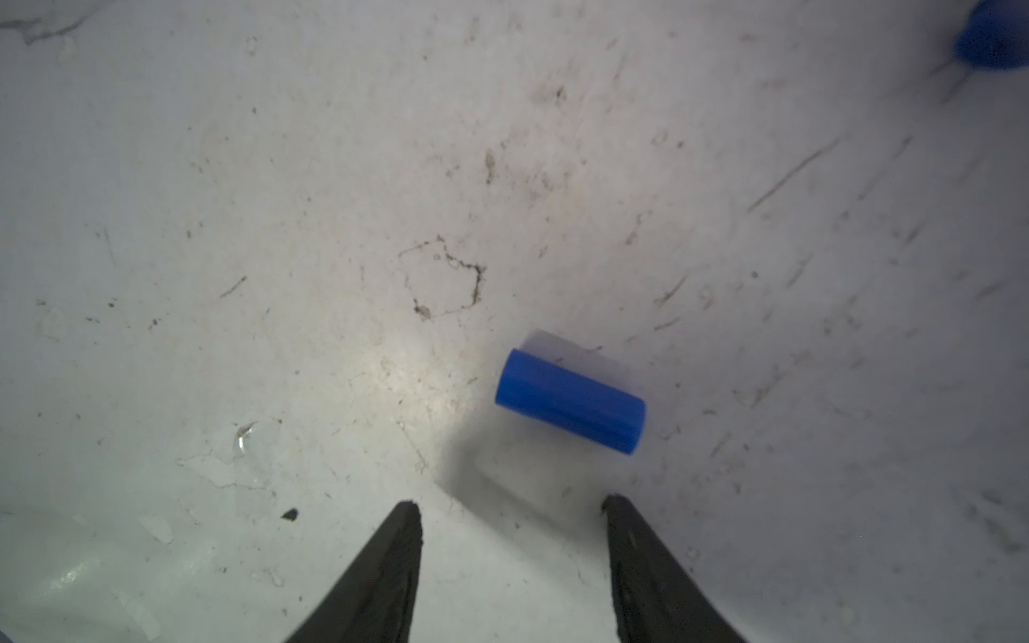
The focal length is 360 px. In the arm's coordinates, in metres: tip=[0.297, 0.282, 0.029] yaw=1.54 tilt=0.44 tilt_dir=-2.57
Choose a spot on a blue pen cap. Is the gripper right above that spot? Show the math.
Blue pen cap: at (541, 391)
Spot straight below the gripper: (513, 495)
Offset right in the image ≈ 0.009 m
Offset up in the image ≈ 0.033 m
Image right, in the arm's axes = (cos(yaw), sin(yaw)) = (cos(1.54), sin(1.54)) = (0.031, 1.000)
Image up, in the arm's axes = (-sin(yaw), cos(yaw)) = (-1.000, 0.031)
Move = offset right * image right + offset up * image up = 0.009 * (0.031, 1.000) + 0.033 * (-1.000, 0.031) = (-0.033, 0.010) m
Target = tip + move = (0.297, 0.282) + (-0.033, 0.010) = (0.264, 0.292) m
Length of the move = sqrt((-0.033)^2 + 0.010^2) = 0.034 m
Lined up (within 0.02 m)? 0.034 >= 0.02, so no
